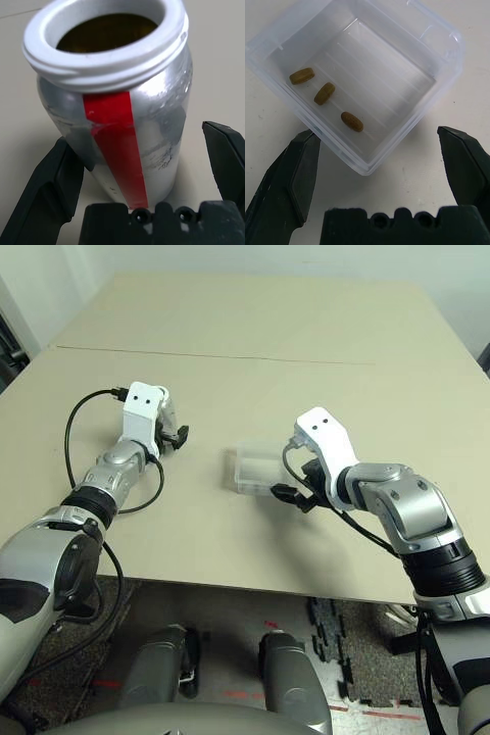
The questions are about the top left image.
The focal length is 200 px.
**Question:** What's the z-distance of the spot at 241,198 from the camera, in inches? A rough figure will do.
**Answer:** 3 in

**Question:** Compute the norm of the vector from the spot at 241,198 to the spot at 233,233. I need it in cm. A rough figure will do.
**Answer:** 3 cm

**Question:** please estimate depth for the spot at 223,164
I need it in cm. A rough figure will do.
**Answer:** 9 cm

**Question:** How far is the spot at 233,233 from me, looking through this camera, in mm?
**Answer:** 53 mm

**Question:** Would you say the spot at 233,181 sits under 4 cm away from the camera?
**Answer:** no

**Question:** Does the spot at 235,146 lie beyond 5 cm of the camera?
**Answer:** yes

